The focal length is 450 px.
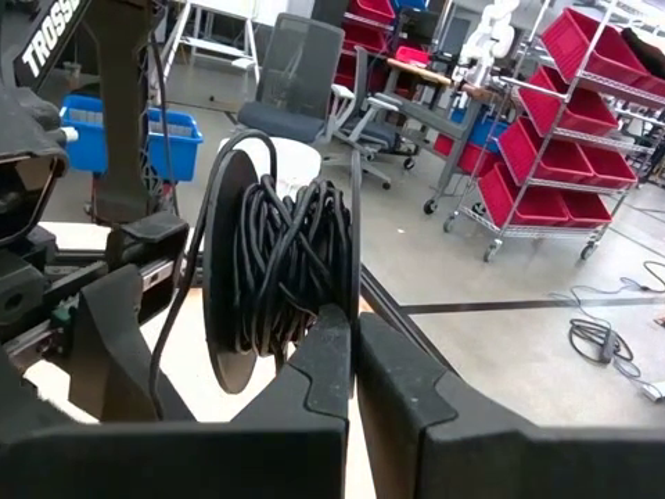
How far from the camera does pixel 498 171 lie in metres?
3.163

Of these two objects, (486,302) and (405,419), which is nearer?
(405,419)

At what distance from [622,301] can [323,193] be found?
363.6 centimetres

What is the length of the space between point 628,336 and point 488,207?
115.2 cm

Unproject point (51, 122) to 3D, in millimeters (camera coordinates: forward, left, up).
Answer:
(133, 87, 39)

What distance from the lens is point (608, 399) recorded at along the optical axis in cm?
208.6

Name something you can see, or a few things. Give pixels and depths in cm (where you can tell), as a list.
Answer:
- cord [287, 264]
- black spool [236, 277]: 12.5 cm

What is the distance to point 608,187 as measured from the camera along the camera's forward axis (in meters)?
3.364

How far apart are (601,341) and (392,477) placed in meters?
2.894

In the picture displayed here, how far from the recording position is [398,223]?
3.269 meters

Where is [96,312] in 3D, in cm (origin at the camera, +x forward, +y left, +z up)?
(14.3, 7.8, -2.1)

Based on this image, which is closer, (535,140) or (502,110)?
(535,140)

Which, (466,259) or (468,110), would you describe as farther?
(468,110)

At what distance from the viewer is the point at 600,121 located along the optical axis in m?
2.910

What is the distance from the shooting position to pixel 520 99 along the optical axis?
2.979 m

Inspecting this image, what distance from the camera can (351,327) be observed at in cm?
9.4

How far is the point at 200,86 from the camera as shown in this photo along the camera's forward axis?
16.007 feet

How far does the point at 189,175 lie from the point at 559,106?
218.7 cm
